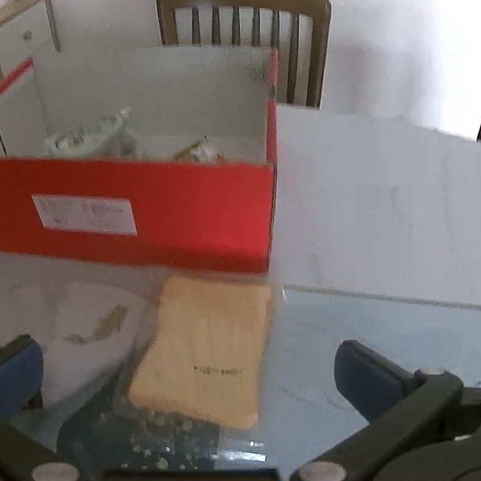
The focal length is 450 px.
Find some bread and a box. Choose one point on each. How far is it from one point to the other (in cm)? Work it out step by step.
Bread: pixel (201, 362), depth ≈ 27.0 cm
Box: pixel (10, 198), depth ≈ 33.1 cm
Offset across the image ≈ 18.2 cm
Depth offset = 33.1 - 27.0 = 6.1 cm
Straight-line distance = √(offset across the image² + depth offset²) = √(18.2² + 6.1²) = 19.2 cm
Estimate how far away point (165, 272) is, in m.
0.357
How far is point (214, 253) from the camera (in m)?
0.337
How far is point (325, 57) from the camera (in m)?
1.116
